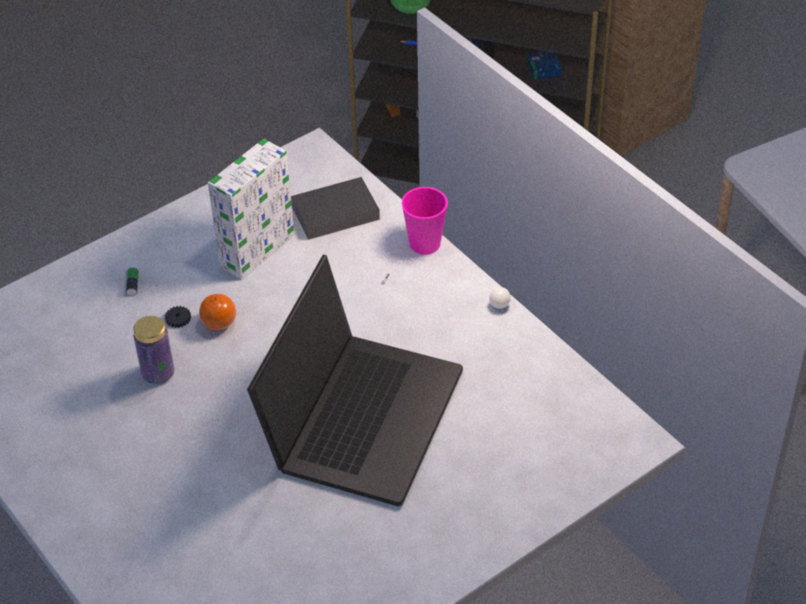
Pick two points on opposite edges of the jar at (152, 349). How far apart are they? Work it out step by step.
Real span ≈ 5.7 cm
Opposite edges: (137, 352), (169, 346)
Span in pixels = √((169 - 137)² + (352 - 346)²) = 33 px
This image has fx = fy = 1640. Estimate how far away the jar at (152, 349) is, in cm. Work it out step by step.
Distance = focal length · real span / span in pixels = 1640 · 5.7 / 33 = 283.3 cm
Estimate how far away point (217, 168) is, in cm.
469.1
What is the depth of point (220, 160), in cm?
471.6
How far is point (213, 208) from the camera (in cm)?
302.6
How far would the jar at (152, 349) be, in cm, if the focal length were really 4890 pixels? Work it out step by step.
Distance = focal length · real span / span in pixels = 4890 · 5.7 / 33 = 844.6 cm
